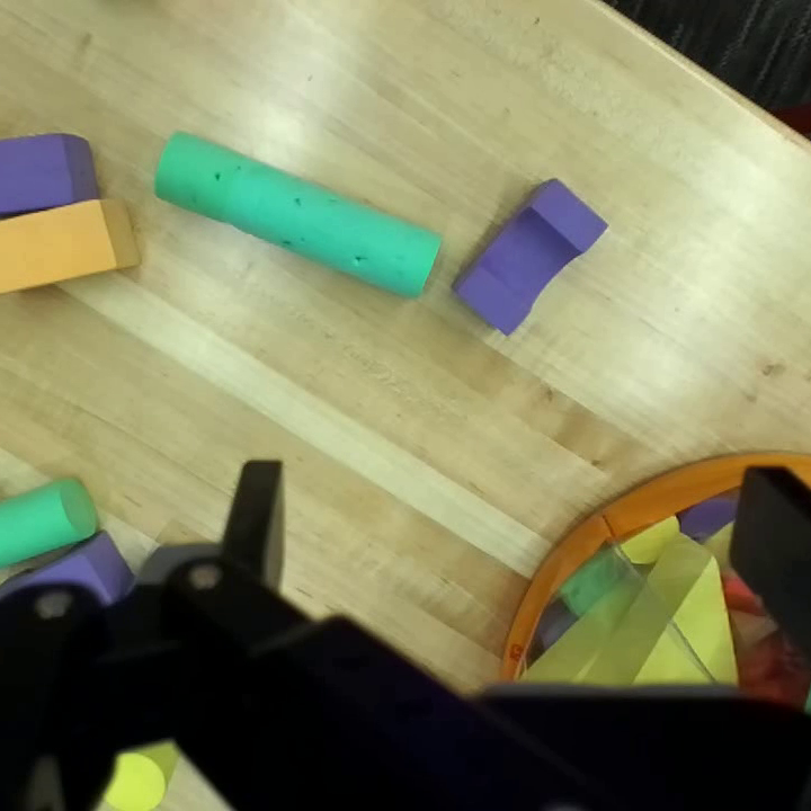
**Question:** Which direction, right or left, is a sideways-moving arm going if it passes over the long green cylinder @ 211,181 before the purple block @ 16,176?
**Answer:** Left

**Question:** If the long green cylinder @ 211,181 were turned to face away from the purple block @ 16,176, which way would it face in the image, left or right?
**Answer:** Right

